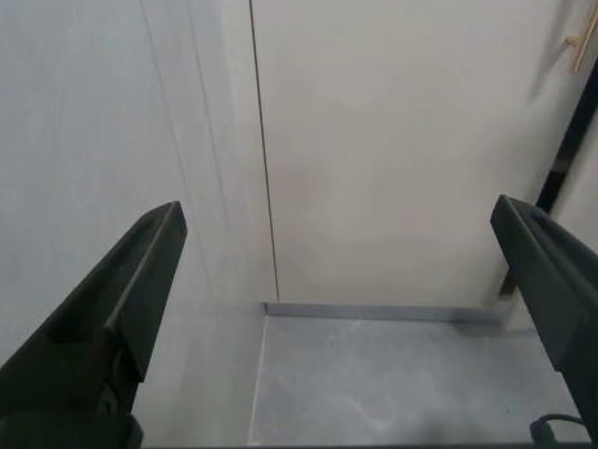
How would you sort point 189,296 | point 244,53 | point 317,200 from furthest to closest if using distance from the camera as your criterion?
point 317,200
point 244,53
point 189,296

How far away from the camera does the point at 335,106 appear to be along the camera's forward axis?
526 mm

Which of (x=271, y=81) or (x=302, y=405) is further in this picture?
(x=302, y=405)

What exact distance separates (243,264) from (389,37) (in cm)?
35.4

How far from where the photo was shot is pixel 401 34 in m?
0.468

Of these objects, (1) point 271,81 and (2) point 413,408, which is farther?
(2) point 413,408

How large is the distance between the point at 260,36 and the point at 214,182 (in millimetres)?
175

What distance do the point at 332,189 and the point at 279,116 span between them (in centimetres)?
13.5

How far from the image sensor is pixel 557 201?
0.608 metres

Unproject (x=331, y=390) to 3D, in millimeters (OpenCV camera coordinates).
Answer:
(59, 303, 759)

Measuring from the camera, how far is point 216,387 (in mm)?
478

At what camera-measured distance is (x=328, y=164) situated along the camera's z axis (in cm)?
58.1

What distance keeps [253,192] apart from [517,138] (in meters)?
0.367

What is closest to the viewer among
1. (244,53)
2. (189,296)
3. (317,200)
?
(189,296)

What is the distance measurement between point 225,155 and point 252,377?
40.4 centimetres

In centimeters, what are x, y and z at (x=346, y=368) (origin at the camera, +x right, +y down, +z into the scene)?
(9.1, 27.4, 78.9)

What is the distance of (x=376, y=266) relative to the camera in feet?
2.335

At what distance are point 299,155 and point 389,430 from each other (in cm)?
49.2

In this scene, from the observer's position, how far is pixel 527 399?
0.734 metres

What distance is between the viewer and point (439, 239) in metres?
0.662

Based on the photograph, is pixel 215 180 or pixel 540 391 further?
pixel 540 391

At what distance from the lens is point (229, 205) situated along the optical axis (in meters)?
0.523

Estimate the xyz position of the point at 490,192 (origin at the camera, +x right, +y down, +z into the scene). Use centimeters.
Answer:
(27.8, -4.7, 59.9)
